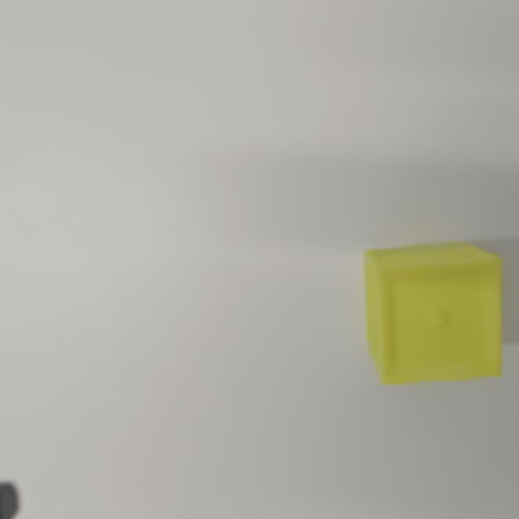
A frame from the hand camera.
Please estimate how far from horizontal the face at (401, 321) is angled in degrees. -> 5 degrees
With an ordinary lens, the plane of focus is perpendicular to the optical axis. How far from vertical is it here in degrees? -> 82 degrees
